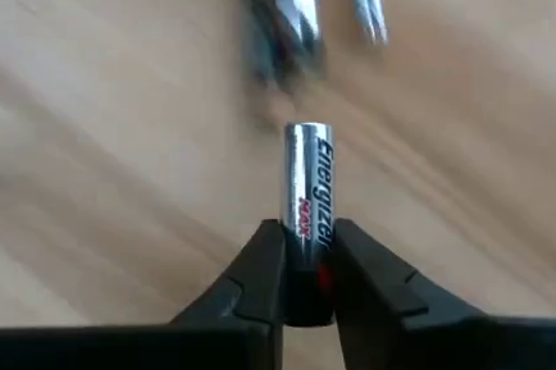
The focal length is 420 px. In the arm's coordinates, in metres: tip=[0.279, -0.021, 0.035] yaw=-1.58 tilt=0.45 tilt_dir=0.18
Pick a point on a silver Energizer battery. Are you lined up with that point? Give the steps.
Silver Energizer battery: at (308, 187)
Going straight down, the gripper lands at: (309, 240)
Offset right in the picture ≈ 0.000 m
Offset up in the picture ≈ 0.013 m
Picture right, in the arm's axes = (cos(yaw), sin(yaw)) = (cos(-1.58), sin(-1.58)) = (-0.009, -1.000)
Picture up, in the arm's axes = (-sin(yaw), cos(yaw)) = (1.000, -0.009)
Move = offset right × picture right + offset up × picture up = 0.000 × (-0.009, -1.000) + 0.013 × (1.000, -0.009) = (0.013, 0.000) m
New position = tip + move = (0.279, -0.021) + (0.013, 0.000) = (0.292, -0.021) m
Distance to move = √(0.013² + 0.000²) = 0.013 m
Lined up (within 0.02 m)? 0.013 < 0.02, so yes
